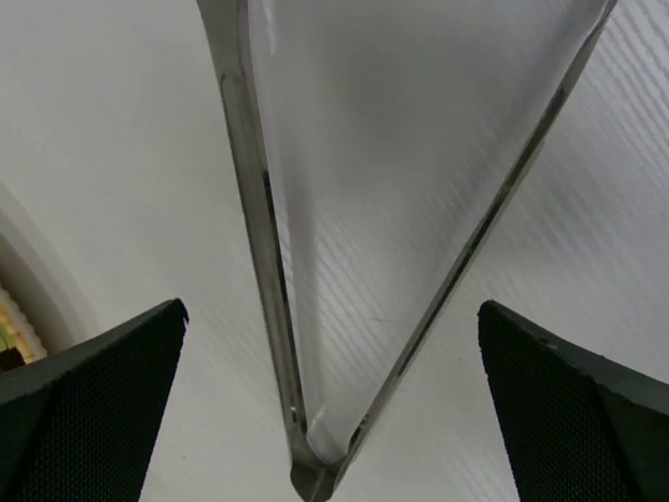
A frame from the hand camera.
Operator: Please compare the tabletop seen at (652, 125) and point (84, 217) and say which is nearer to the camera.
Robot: the tabletop seen at (652, 125)
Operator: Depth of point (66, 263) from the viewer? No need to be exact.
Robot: 25 centimeters
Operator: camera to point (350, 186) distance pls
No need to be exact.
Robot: 19 centimeters
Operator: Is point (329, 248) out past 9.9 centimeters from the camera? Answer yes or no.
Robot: yes
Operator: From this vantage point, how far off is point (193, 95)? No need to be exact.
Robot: 19 centimeters
